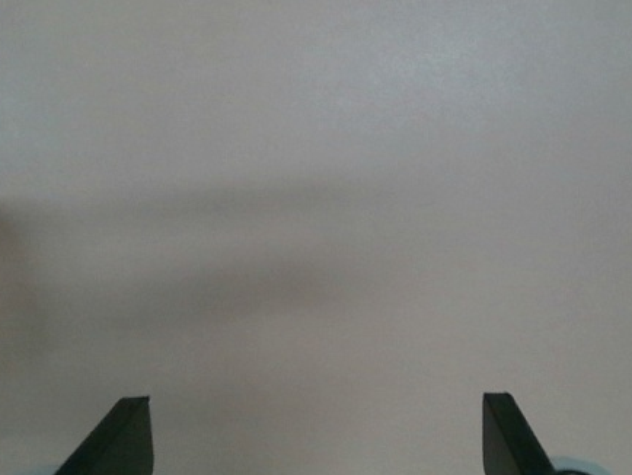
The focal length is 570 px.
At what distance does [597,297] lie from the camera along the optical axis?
0.583 m

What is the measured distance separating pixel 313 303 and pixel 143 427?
0.449 metres

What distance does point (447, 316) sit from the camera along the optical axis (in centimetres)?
59.6

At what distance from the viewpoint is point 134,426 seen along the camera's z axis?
145mm

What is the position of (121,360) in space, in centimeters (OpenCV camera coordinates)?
(-20.7, 13.1, 62.5)

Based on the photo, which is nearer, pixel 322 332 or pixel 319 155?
pixel 319 155

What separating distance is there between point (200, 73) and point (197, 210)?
0.452 feet

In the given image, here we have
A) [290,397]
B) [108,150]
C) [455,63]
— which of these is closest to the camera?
[455,63]

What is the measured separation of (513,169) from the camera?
56.0 cm

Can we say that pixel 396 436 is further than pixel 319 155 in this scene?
Yes

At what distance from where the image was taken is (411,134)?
55.8 centimetres

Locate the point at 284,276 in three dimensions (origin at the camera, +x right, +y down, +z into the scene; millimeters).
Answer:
(-32, 40, 596)

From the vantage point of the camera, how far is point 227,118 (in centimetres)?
56.5

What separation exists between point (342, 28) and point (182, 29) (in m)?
0.157

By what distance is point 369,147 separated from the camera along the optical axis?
56.4 centimetres

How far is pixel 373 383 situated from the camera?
616 millimetres

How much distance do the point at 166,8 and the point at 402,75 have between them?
240mm

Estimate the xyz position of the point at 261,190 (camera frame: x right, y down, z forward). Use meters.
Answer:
(-0.055, -0.049, 0.579)

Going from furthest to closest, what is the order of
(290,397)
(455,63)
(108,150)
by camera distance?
(290,397)
(108,150)
(455,63)

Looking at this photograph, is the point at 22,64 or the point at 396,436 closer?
the point at 22,64

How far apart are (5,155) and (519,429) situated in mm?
596

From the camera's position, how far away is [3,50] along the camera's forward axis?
563 mm

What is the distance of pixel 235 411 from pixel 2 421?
0.833 ft
